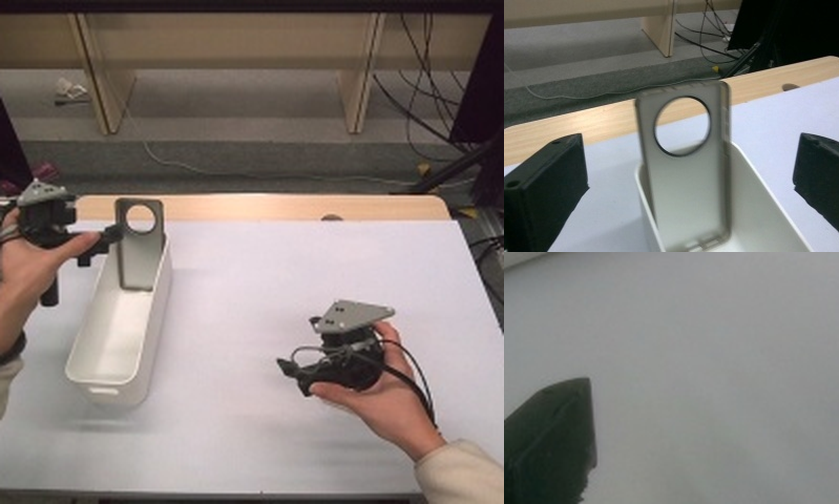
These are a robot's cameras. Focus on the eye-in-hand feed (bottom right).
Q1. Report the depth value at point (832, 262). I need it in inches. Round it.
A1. approximately 11 inches

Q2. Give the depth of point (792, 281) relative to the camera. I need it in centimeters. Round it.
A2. approximately 26 centimeters

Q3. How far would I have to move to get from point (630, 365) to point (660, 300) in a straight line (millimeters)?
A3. approximately 52 millimeters

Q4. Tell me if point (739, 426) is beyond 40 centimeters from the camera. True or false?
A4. false

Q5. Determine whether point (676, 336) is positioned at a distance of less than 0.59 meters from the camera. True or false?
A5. true

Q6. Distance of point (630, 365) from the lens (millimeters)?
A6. approximately 232 millimeters

